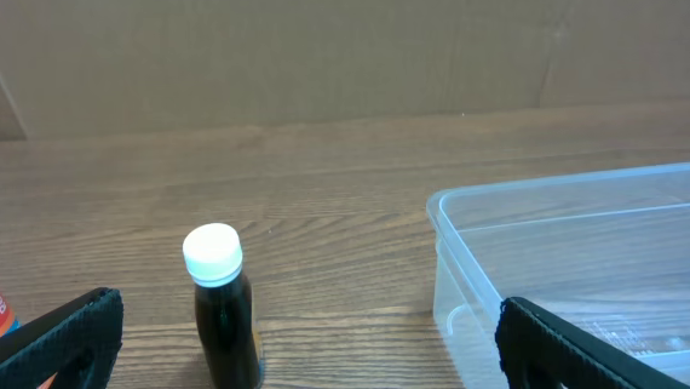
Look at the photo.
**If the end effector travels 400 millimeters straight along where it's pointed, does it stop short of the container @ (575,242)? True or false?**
false

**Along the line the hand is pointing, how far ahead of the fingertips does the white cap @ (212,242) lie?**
about 93 millimeters

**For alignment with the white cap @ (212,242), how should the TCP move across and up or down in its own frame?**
left 49 millimeters, down 49 millimeters

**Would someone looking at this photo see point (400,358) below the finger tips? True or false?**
true

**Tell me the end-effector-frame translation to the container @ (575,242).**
right 196 millimeters, down 100 millimeters, forward 164 millimeters

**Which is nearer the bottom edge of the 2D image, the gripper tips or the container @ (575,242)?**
the gripper tips

